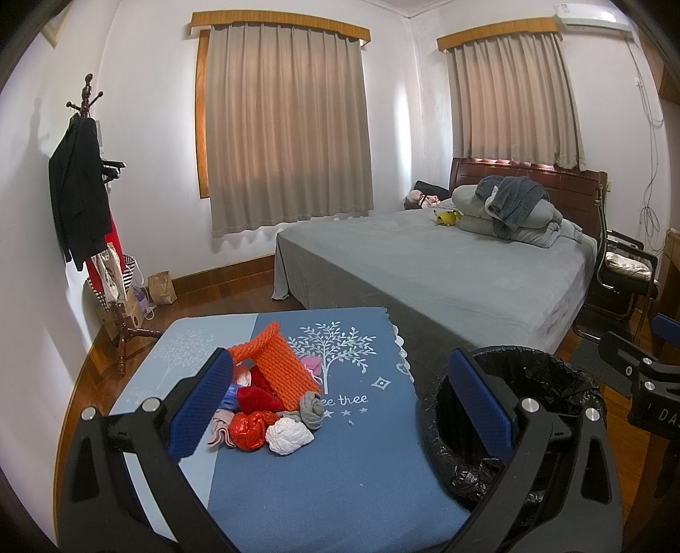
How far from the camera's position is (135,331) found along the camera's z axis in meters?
1.272

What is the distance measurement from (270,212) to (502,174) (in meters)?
2.281

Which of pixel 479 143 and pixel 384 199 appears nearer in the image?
pixel 479 143

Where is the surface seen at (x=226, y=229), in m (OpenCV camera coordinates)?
(-0.982, -0.420, 2.029)

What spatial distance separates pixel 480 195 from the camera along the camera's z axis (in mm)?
1431

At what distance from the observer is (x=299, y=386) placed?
362 mm

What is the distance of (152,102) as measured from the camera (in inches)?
52.33

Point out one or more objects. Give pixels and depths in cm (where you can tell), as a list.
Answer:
- white crumpled ball [288, 434]: 29.4 cm
- coat stand [86, 96]
- grey roll [312, 408]: 32.1 cm
- red crumpled ball [250, 429]: 29.1 cm
- blue tablecloth [331, 459]: 28.7 cm

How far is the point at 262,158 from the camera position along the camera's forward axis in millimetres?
1986

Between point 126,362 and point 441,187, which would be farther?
point 441,187

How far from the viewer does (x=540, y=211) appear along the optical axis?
1171 mm

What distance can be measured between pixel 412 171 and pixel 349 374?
305.8 cm

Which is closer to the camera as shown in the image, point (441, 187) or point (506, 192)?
point (506, 192)

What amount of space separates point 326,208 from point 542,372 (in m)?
2.314

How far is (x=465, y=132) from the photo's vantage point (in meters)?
2.286

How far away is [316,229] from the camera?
5.832 feet

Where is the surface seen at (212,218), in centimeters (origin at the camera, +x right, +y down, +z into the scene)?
(-107.1, -49.6, 192.2)

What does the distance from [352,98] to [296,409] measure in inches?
107.33
